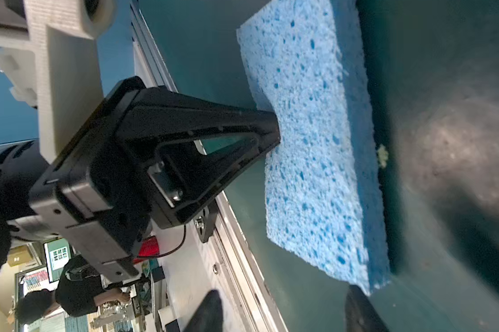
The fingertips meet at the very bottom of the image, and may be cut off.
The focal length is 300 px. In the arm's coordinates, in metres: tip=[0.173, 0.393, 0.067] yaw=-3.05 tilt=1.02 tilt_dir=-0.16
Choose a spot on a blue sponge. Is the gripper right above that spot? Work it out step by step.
Blue sponge: pixel (300, 38)
Spot straight below the gripper: (366, 255)
Offset right in the picture ≈ -0.038 m
Offset up in the picture ≈ 0.077 m
Picture right, in the arm's axes = (cos(yaw), sin(yaw)) = (cos(-3.05), sin(-3.05)) = (-0.996, -0.091)
Picture up, in the arm's axes = (-sin(yaw), cos(yaw)) = (0.091, -0.996)
Move = offset right * picture right + offset up * picture up = -0.038 * (-0.996, -0.091) + 0.077 * (0.091, -0.996) = (0.045, -0.073) m
New position = tip + move = (0.173, 0.393) + (0.045, -0.073) = (0.218, 0.320) m
Length of the move = sqrt(0.045^2 + (-0.073)^2) = 0.086 m
Lined up (within 0.02 m)? 0.086 >= 0.02, so no
